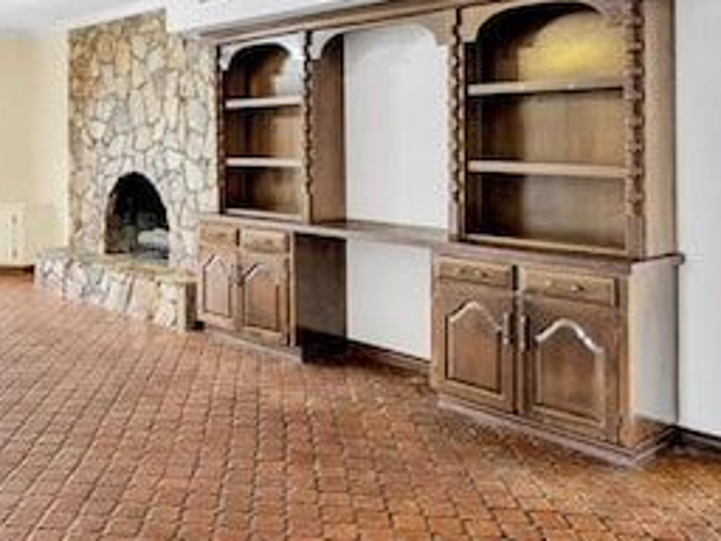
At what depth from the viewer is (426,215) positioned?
5447 millimetres

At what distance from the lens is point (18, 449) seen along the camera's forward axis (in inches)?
160

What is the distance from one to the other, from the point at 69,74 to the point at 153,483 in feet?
19.5

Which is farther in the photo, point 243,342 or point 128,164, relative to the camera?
point 128,164

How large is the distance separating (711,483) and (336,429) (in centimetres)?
163

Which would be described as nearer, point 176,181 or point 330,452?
point 330,452

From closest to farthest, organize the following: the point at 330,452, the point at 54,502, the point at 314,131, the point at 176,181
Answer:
the point at 54,502 < the point at 330,452 < the point at 314,131 < the point at 176,181

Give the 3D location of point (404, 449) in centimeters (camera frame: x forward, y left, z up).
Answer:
(425, -18, -80)

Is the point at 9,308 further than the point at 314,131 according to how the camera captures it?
Yes

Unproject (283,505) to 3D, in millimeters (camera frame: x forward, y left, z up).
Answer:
(3568, 318, -895)

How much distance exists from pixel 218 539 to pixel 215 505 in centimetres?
29

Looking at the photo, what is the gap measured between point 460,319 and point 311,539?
5.64 ft

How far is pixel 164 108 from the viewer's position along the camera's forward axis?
23.2 feet

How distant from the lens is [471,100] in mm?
4810

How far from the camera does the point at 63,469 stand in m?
3.84

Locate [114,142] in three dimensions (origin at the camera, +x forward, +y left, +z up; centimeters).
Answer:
(783, 228, 118)

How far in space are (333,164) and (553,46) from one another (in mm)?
1704

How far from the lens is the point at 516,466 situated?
13.4ft

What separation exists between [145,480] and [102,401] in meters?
1.17

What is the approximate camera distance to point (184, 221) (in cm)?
701

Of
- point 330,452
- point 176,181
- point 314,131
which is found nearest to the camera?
point 330,452

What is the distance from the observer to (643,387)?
13.9 ft

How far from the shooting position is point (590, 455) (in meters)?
4.26
